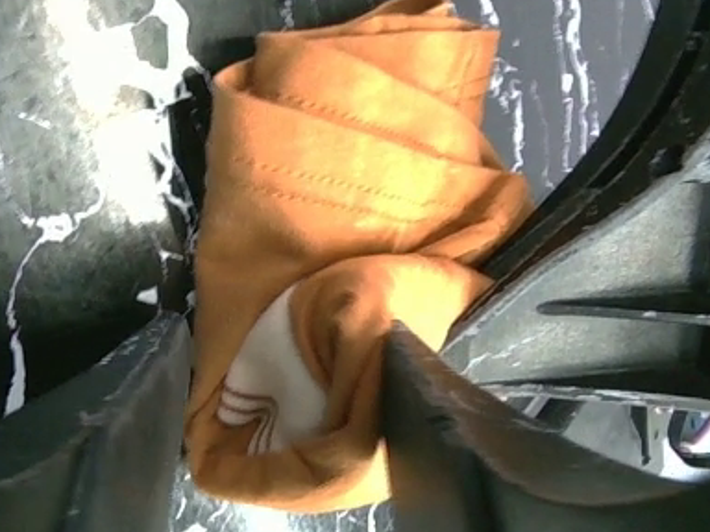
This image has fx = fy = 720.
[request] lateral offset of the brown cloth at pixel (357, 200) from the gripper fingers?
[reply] right: 1.6cm
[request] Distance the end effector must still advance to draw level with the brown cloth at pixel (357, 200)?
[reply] around 2.0cm
